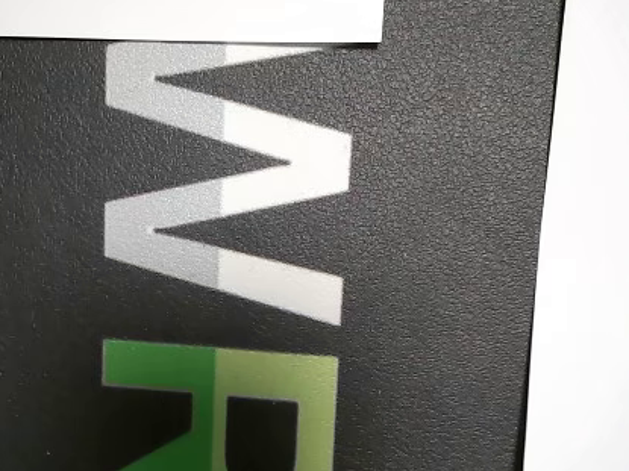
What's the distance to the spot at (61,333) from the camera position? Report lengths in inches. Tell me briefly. Maybe 4.3 in.
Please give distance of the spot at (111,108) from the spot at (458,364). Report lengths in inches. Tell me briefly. ~3.6 in
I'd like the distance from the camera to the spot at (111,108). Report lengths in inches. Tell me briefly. Maybe 4.4 in.
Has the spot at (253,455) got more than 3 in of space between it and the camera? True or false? true
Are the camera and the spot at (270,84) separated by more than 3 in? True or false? true
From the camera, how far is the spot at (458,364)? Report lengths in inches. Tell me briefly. Looks like 4.4 in.
